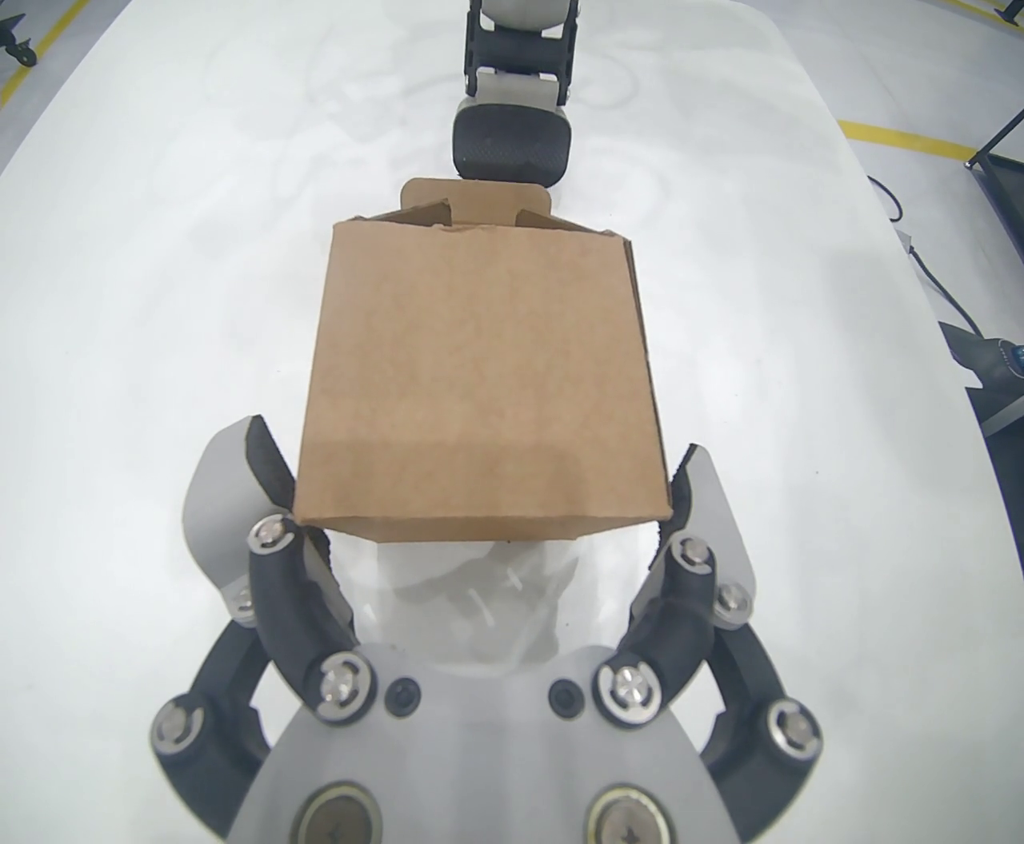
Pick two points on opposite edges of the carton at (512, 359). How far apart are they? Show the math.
Actual span ≈ 8.0 cm
Edge pixels: (312, 361), (647, 358)
Span in pixels = √((647 − 312)² + (361 − 358)²) = 335 px
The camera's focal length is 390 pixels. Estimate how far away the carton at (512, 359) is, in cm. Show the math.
Depth = focal length × actual span / span in pixels = 390 × 8.0 / 335 = 9.3 cm
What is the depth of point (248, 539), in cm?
7.9
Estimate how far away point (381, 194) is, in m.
0.212
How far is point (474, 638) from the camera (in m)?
0.143
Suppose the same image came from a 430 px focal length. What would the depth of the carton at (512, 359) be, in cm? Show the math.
Depth = focal length × actual span / span in pixels = 430 × 8.0 / 335 = 10.3 cm
